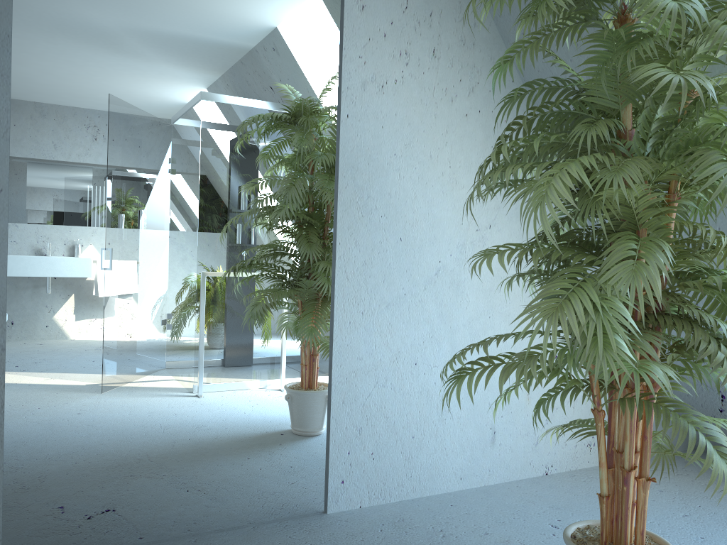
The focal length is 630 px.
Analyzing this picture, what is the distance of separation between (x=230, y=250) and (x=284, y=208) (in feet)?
0.84

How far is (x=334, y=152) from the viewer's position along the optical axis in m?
2.41

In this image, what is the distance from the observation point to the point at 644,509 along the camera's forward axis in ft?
5.39

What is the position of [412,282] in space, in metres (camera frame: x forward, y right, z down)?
(2.58, 0.20, 0.04)

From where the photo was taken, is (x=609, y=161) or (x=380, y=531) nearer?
(x=609, y=161)

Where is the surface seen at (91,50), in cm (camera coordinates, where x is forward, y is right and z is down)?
(200, -86, -71)

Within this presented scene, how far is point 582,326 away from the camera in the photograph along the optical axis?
51.7 inches

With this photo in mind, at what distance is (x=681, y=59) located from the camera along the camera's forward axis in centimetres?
143

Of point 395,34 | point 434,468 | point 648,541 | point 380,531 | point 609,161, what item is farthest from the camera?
point 434,468

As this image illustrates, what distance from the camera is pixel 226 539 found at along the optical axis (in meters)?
2.19

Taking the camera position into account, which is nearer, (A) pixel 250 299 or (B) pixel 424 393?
(A) pixel 250 299

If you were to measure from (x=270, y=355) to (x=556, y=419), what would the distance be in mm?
1484

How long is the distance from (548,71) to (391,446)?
1704 mm

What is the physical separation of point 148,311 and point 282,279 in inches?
19.2

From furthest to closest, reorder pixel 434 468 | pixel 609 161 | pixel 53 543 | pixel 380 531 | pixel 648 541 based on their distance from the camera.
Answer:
pixel 434 468
pixel 380 531
pixel 53 543
pixel 648 541
pixel 609 161

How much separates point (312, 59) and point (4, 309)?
1352 mm

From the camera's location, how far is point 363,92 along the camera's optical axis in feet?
8.03

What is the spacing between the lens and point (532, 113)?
1.74m

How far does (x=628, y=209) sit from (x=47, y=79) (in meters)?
1.73

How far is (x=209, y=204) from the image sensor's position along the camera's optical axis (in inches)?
86.5

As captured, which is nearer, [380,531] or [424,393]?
[380,531]

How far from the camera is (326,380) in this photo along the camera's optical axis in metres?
2.44

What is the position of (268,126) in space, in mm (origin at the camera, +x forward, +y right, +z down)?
(2287, -344, -530)
